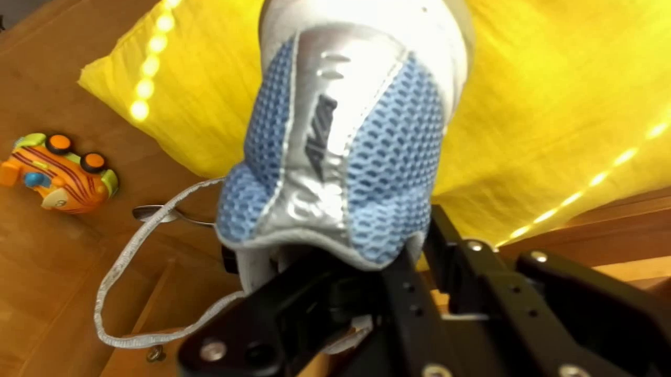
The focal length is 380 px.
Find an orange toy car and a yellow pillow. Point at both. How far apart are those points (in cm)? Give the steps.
Orange toy car: pixel (73, 181), depth ≈ 48.2 cm
Yellow pillow: pixel (558, 147), depth ≈ 27.8 cm
Difference across the image ≈ 49.0 cm
Depth difference = 48.2 - 27.8 = 20.4 cm
Total distance = √(difference across the image² + depth difference²) = √(49.0² + 20.4²) = 53.1 cm
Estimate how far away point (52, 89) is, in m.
0.445
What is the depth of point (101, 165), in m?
0.500
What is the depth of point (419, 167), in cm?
11.4
